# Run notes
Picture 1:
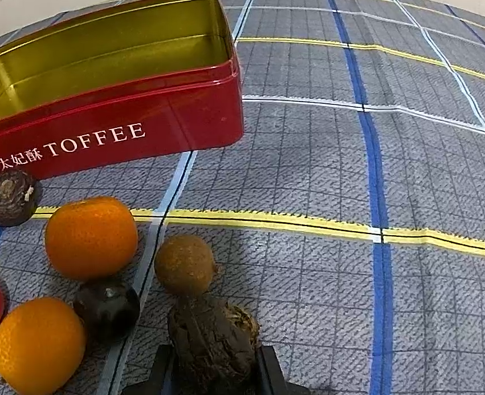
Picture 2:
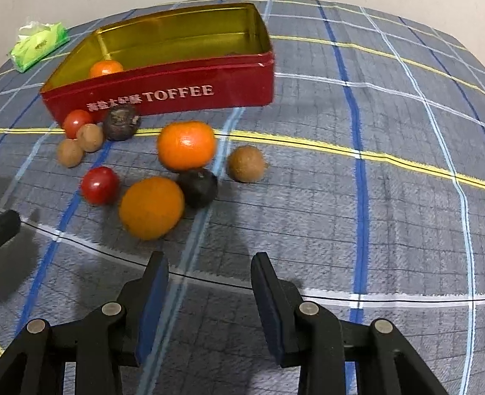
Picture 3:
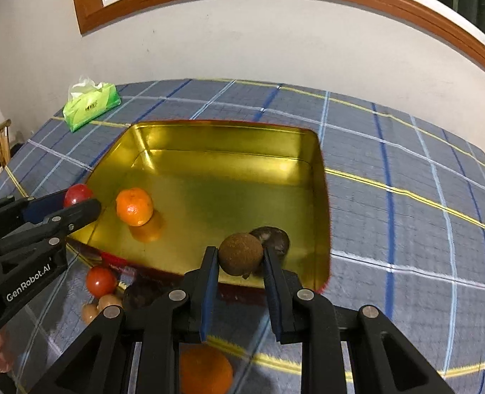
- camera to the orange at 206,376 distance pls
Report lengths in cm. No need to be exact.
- about 10 centimetres
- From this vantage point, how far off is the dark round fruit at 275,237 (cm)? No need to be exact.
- about 17 centimetres
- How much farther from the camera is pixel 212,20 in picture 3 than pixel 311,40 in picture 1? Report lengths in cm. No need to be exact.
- 14 centimetres
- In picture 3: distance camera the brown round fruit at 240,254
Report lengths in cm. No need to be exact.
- about 11 centimetres
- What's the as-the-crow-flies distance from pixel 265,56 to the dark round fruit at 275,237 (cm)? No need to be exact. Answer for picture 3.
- about 52 centimetres
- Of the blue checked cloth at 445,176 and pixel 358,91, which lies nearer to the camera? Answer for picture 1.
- the blue checked cloth at 445,176
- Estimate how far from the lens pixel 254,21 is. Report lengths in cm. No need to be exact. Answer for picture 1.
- about 35 centimetres
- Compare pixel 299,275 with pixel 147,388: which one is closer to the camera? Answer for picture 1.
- pixel 147,388
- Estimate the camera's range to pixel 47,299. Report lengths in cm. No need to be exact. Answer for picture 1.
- about 12 centimetres
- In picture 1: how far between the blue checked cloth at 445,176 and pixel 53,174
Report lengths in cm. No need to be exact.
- about 23 centimetres
